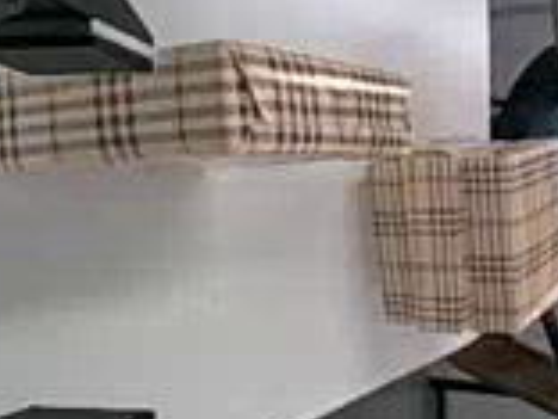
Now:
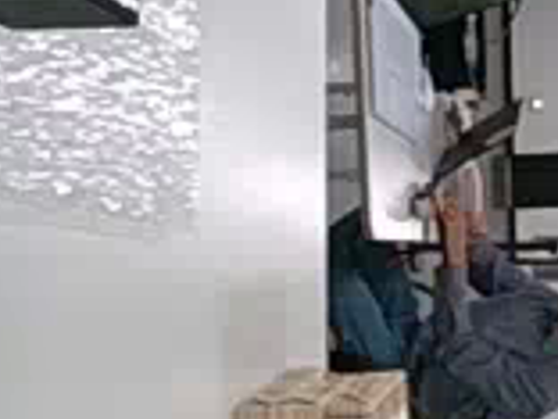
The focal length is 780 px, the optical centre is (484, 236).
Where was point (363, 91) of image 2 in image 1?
out of view
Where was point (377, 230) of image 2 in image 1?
out of view
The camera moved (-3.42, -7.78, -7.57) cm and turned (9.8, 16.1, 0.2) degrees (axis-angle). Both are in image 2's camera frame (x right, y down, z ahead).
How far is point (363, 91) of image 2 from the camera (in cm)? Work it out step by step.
Match in image 1: out of view, so can't triangulate
Depth by eye ≈ 126.3 cm
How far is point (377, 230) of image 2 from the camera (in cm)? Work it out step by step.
Match in image 1: out of view, so can't triangulate
Depth by eye ≈ 130.9 cm
